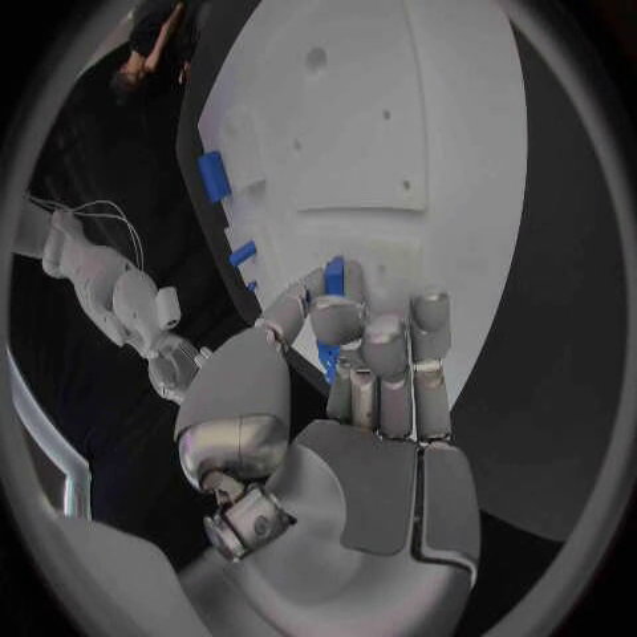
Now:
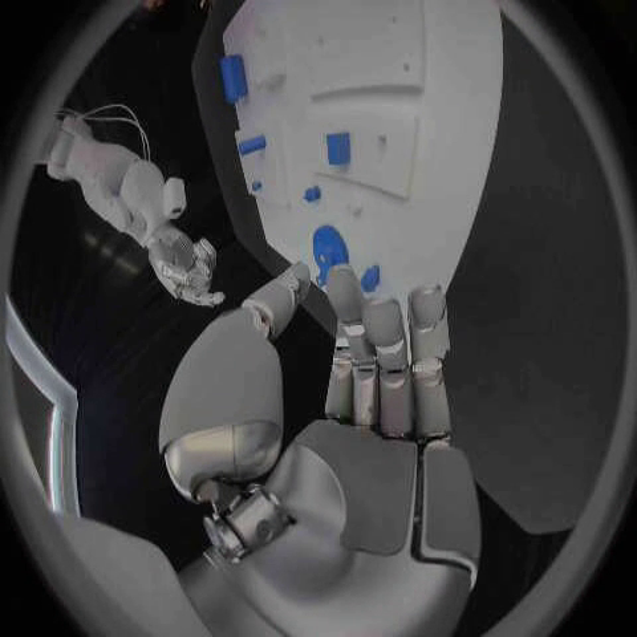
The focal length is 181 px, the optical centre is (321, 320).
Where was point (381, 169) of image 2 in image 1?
[383, 295]
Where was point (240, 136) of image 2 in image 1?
[230, 236]
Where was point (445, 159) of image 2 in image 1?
[453, 284]
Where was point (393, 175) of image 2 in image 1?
[397, 302]
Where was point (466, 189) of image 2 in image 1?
[477, 312]
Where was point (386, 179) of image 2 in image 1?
[390, 305]
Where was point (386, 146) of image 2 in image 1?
[387, 274]
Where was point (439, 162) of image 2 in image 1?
[447, 287]
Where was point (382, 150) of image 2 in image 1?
[383, 278]
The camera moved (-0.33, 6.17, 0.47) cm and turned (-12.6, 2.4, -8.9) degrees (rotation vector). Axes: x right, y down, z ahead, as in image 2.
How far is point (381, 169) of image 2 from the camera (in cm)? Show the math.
Match in image 1: (383, 295)
Lens distortion: too large to triangulate
Depth by eye: about 12.2 cm
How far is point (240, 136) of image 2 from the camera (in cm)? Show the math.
Match in image 1: (230, 236)
Lens distortion: too large to triangulate
Depth by eye: about 23.9 cm
